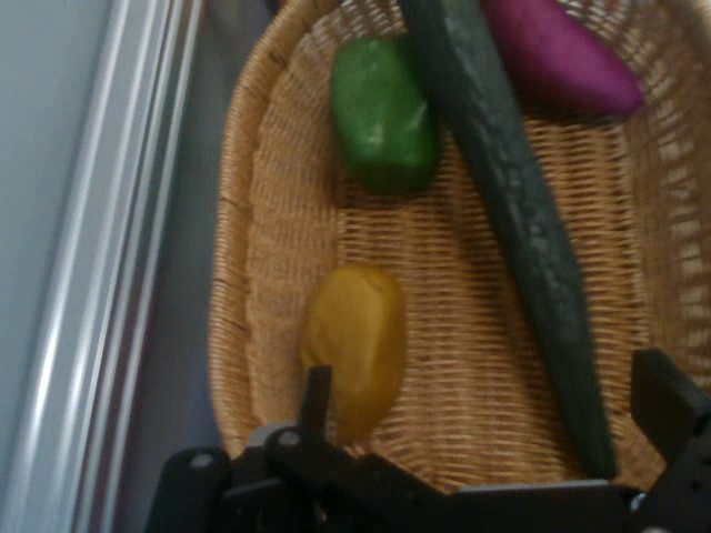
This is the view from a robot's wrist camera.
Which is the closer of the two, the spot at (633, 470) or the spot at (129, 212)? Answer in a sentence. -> Comparing the spot at (633, 470) and the spot at (129, 212), the smaller distance from the camera belongs to the spot at (633, 470).
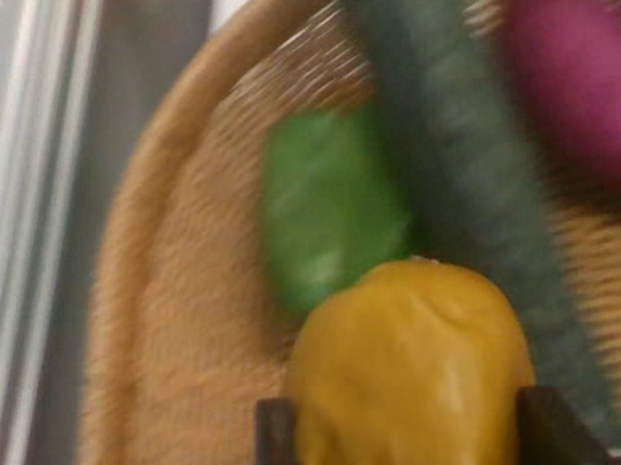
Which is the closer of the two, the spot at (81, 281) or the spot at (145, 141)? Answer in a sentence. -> Comparing the spot at (81, 281) and the spot at (145, 141), the smaller distance from the camera belongs to the spot at (145, 141).
